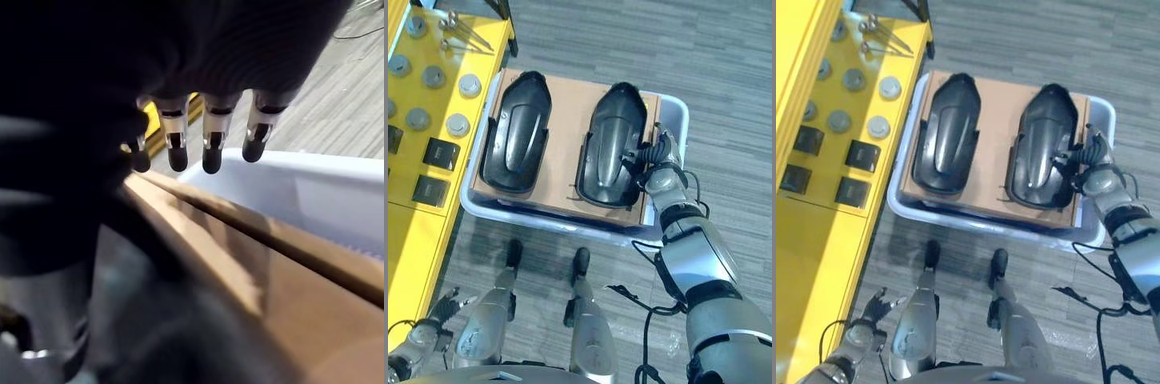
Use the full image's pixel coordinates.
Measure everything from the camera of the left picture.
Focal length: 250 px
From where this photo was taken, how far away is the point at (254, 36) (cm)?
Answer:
9.4 centimeters from the camera.
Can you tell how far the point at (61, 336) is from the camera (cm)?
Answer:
The point at (61, 336) sits about 9.1 centimeters away.
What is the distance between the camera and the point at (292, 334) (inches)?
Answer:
Around 3.7 inches.
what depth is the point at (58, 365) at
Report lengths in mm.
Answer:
Approximately 101 millimeters.
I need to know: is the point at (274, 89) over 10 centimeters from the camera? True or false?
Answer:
True.
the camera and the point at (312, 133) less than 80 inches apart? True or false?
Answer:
True.
